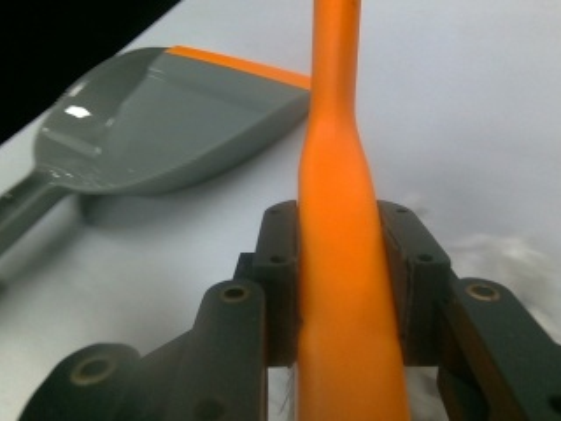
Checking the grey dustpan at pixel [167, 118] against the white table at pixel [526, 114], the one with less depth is the white table.
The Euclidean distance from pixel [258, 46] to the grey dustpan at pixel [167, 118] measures nine centimetres.
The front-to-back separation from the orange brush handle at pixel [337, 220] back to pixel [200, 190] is thirteen centimetres.
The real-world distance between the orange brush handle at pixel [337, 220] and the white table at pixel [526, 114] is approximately fourteen centimetres.
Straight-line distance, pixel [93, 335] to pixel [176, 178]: nine centimetres.
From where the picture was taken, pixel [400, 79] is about twenty-two centimetres away.
